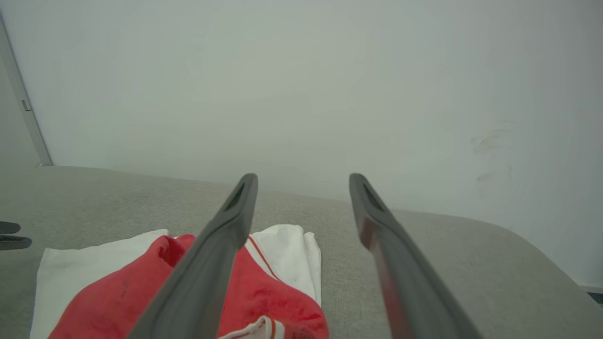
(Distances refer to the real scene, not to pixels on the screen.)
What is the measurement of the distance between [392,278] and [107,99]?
2.887 ft

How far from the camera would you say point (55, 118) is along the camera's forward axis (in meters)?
0.724

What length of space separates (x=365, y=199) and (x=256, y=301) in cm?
15.9

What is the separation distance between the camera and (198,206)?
0.386 metres

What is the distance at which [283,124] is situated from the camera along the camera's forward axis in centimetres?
60.3

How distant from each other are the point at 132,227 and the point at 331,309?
29.4 cm

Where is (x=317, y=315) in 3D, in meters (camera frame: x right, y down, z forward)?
(0.014, 0.124, 0.189)

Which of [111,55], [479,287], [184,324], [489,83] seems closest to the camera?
[184,324]

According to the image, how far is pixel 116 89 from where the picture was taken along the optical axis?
64.8 cm

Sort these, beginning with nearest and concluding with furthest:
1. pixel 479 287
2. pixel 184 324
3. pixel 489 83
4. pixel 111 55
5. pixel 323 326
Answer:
1. pixel 184 324
2. pixel 323 326
3. pixel 479 287
4. pixel 489 83
5. pixel 111 55

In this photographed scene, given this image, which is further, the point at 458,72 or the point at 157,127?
the point at 157,127

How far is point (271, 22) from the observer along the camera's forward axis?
0.525 meters

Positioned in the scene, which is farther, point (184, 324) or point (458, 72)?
point (458, 72)

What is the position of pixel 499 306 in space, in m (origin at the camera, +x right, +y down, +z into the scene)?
(0.224, 0.157, 0.244)

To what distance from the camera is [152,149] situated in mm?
697

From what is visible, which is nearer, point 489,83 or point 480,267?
point 480,267

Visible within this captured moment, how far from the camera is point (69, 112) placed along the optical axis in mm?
703

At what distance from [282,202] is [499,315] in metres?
0.327

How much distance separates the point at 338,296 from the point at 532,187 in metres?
0.631

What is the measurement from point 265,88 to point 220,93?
0.127m

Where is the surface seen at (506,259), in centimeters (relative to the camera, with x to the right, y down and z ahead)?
(30.3, 13.5, 32.3)

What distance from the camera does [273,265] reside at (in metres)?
0.256

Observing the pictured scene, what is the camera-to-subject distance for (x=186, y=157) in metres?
0.685
